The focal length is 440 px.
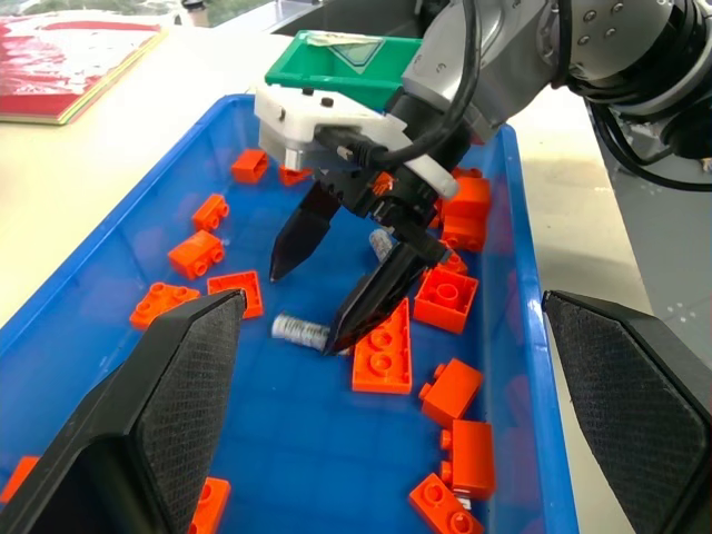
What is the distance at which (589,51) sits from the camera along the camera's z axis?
20.6 centimetres

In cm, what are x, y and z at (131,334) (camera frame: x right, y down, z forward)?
(-12.9, 3.6, 24.8)

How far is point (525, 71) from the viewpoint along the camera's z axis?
20.4 centimetres

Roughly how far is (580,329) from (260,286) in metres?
0.22

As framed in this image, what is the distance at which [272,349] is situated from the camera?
0.24 meters

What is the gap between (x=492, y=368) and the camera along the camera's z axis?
0.22 m

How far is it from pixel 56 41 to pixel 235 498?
0.67m

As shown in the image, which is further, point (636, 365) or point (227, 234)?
point (227, 234)

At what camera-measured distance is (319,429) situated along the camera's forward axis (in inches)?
8.39

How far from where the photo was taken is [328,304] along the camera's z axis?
267 mm

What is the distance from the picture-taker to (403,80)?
0.717ft

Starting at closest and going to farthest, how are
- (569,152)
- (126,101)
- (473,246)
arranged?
(473,246), (569,152), (126,101)

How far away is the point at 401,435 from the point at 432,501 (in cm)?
3.7

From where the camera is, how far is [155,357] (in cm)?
6.6

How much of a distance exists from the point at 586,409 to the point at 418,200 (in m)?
0.14

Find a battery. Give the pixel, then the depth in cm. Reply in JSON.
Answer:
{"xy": [297, 330], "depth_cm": 24.5}

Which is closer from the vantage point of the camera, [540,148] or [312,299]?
[312,299]

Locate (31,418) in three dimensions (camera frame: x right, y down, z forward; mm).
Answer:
(-143, 65, 189)

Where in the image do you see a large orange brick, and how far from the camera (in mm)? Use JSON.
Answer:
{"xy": [383, 355], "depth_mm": 228}
